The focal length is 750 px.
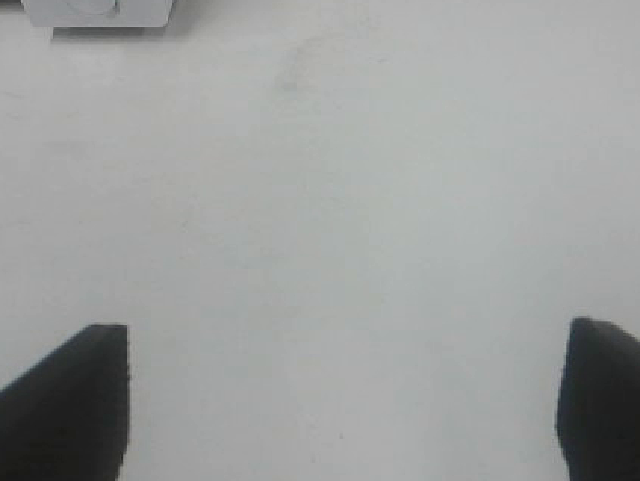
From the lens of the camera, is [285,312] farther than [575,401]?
Yes

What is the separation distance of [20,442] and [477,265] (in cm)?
32.7

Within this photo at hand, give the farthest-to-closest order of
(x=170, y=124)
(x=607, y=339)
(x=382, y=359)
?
(x=170, y=124) → (x=382, y=359) → (x=607, y=339)

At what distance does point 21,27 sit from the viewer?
52.0cm

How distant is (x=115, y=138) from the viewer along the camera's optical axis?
1.503 feet

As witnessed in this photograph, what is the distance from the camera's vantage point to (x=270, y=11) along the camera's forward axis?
1.708 feet

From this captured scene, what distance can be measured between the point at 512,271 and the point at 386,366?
0.085 metres

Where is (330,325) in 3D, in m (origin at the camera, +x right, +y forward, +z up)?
(0.005, 0.376, -0.042)

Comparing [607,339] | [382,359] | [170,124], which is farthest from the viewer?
[170,124]

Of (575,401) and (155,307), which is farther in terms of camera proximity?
(155,307)

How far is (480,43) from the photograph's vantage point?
1.622 feet

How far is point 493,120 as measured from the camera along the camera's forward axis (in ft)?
1.487

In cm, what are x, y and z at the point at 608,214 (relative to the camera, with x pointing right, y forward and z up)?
(15.7, 40.8, 1.4)

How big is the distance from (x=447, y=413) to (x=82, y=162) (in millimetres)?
253

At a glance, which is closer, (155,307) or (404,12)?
(155,307)

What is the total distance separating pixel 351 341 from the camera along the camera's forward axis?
371mm

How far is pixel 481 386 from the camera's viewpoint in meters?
0.354

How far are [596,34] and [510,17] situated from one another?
0.191 feet

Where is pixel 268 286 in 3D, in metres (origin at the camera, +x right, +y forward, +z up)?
(-0.026, 0.391, -0.023)

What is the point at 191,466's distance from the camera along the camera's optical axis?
1.115 ft

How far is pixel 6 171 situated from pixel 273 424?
0.224 m

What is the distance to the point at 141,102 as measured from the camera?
0.475m

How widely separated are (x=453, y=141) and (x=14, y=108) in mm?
273
